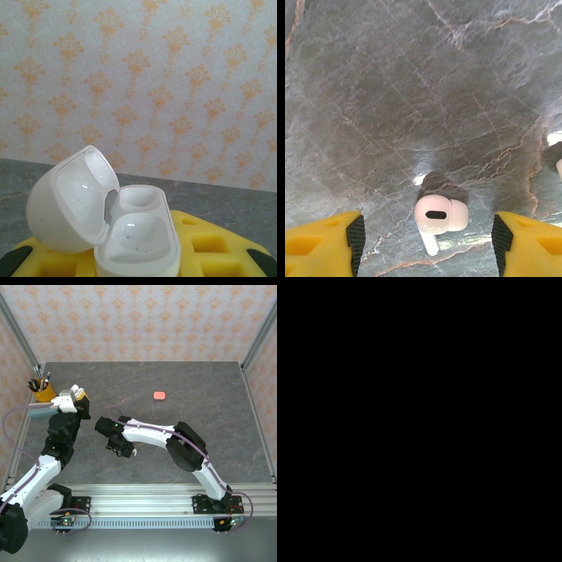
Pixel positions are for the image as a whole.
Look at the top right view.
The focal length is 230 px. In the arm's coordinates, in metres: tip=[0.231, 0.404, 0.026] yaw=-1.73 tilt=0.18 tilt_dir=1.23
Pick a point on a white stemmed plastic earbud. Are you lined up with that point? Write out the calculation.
White stemmed plastic earbud: pixel (439, 216)
Going straight down, the gripper lands at: (428, 221)
Gap right in the image ≈ 0.005 m
Gap up in the image ≈ 0.007 m
Image right, in the arm's axes = (cos(yaw), sin(yaw)) = (cos(-1.73), sin(-1.73)) = (-0.159, -0.987)
Image up, in the arm's axes = (-sin(yaw), cos(yaw)) = (0.987, -0.159)
Move = gap right × image right + gap up × image up = 0.005 × (-0.159, -0.987) + 0.007 × (0.987, -0.159) = (0.006, -0.006) m
Target = tip + move = (0.231, 0.404) + (0.006, -0.006) = (0.237, 0.398) m
Length of the move = √(0.006² + (-0.006)²) = 0.008 m
Lined up (within 0.02 m)? 0.008 < 0.02, so yes
